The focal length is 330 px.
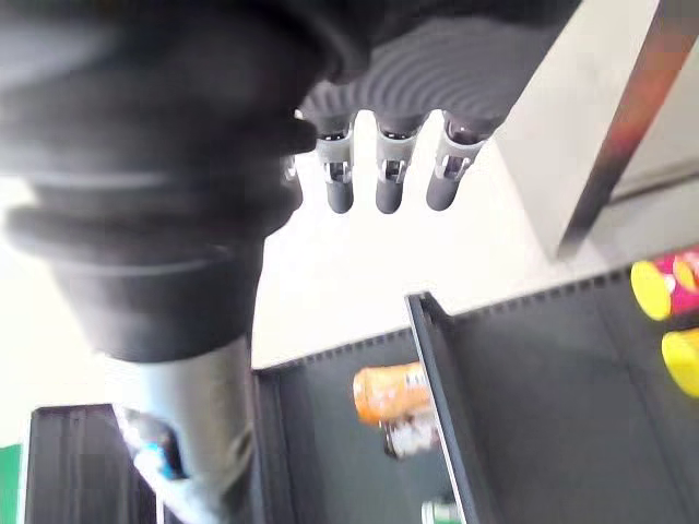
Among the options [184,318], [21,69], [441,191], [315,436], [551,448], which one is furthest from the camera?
[315,436]

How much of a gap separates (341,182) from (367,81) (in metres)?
0.080

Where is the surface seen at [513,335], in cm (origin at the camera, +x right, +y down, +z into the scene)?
(32.3, 11.4, 61.8)

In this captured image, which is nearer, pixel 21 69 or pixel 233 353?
pixel 21 69

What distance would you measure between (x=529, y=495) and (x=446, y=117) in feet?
2.148

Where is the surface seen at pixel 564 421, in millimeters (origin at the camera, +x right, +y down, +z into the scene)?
(378, 249, 558)

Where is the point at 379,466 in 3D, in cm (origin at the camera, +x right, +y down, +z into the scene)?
(7.9, 39.0, 67.2)

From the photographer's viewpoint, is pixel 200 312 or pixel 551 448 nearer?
pixel 200 312

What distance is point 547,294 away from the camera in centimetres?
61.7

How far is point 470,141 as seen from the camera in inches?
4.79

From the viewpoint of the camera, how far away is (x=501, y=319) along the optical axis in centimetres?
63.1

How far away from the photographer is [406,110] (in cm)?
9.0

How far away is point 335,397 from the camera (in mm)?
734

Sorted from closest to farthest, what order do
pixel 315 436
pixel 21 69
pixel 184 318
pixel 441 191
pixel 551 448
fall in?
pixel 21 69
pixel 184 318
pixel 441 191
pixel 551 448
pixel 315 436

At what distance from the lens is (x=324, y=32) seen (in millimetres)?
49

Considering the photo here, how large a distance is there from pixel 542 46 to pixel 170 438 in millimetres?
114

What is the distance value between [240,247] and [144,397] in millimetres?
37

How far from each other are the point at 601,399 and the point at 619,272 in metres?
0.227

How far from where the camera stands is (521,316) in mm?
625

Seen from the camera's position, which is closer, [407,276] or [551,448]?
[551,448]

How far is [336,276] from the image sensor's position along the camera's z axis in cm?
79.7

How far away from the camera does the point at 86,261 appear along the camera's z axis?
0.052m

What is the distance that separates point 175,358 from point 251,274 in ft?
0.072
